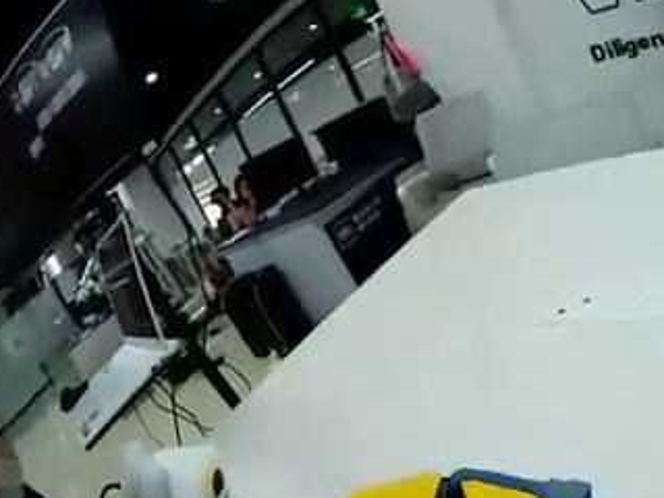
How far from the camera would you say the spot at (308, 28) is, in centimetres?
388 centimetres
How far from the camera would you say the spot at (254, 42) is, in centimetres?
419 centimetres
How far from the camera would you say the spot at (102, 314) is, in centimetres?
409 centimetres
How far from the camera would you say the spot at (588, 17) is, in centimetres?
193 centimetres
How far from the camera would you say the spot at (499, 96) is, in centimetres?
230 centimetres
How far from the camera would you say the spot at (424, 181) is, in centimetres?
244 centimetres
